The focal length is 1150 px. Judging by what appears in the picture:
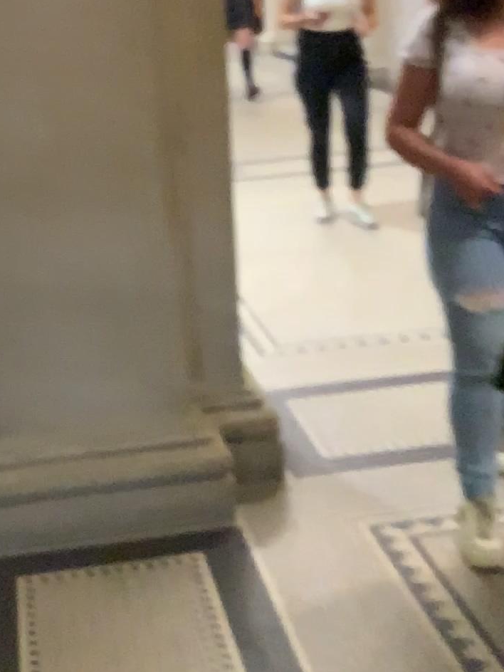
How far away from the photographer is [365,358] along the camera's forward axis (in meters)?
4.26

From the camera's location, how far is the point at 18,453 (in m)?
2.97

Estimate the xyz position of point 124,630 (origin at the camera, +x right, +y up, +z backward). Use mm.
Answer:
(-290, -678, -2607)

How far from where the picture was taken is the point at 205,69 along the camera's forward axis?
9.65 ft

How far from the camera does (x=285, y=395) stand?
3974 millimetres

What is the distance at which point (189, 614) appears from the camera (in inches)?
105

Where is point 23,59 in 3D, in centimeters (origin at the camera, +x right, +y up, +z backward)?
(-53, 65, -270)

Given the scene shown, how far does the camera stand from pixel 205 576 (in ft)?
9.32

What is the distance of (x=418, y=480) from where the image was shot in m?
3.28

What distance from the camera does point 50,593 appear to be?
9.12 ft

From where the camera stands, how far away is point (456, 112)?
2736mm
